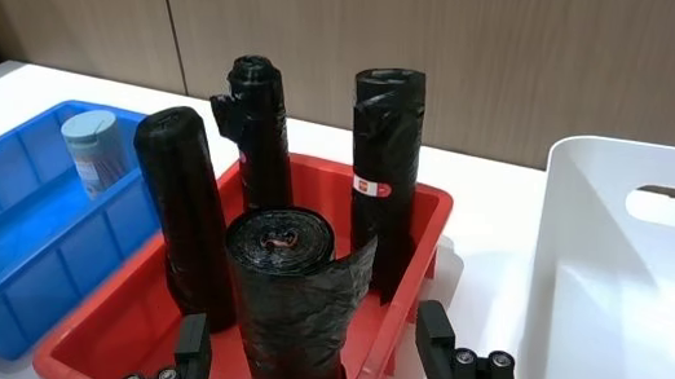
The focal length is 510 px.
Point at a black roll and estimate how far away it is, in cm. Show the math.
Location: (170, 137)
Endpoints: (161, 227), (222, 212)
Apparent span = sqrt((222 - 161)**2 + (227 - 212)**2) = 63 px
True span ~ 3.8 cm
Distance = focal length * true span / apparent span = 510 * 3.8 / 63 = 30.8 cm
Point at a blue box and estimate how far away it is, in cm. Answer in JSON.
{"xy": [0, 239], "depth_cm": 46.8}
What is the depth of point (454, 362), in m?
0.138
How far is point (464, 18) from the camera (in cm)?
46.9
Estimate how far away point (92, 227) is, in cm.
39.4
